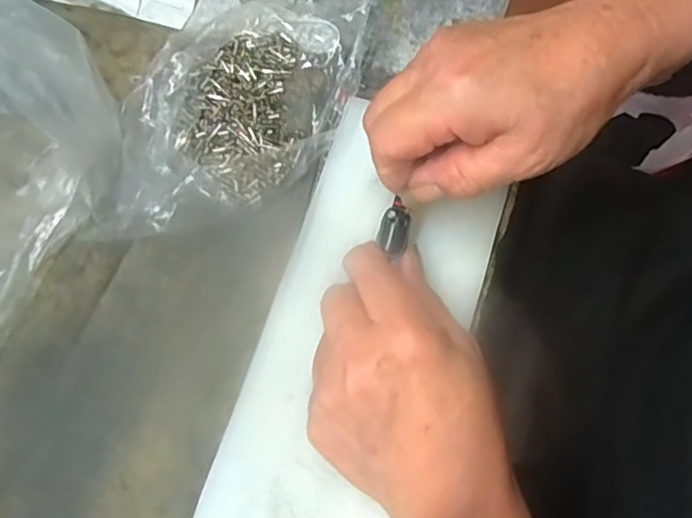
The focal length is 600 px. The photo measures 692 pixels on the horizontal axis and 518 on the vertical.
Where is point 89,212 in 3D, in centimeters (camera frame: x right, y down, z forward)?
(-12.7, -2.3, 31.7)

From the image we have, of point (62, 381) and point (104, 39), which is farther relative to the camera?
point (104, 39)

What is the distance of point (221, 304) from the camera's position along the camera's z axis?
0.31 meters

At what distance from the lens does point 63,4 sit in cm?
36.5

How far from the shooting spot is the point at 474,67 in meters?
0.21

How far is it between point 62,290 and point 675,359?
29.9 cm

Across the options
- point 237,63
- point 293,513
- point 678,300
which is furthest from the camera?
point 237,63

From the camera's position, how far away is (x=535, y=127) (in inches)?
8.53

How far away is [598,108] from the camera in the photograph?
0.712 feet

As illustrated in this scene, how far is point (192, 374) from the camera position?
299 millimetres

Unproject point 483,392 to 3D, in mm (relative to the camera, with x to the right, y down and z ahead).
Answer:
(54, 52, 227)

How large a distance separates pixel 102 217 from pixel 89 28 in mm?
120

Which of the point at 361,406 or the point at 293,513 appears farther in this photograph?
the point at 293,513

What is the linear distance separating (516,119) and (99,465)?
0.796ft

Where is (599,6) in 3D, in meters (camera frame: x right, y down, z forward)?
(0.096, -0.095, 0.218)

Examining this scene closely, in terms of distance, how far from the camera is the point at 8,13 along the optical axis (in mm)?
311

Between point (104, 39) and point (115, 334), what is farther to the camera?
point (104, 39)

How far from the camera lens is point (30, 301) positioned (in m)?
0.32

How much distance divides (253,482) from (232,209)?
5.18 inches

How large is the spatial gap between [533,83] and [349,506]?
190mm

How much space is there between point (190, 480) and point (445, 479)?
0.417 feet

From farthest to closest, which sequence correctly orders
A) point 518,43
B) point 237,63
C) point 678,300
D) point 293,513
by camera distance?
point 237,63, point 678,300, point 293,513, point 518,43

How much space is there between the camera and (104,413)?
0.30 metres
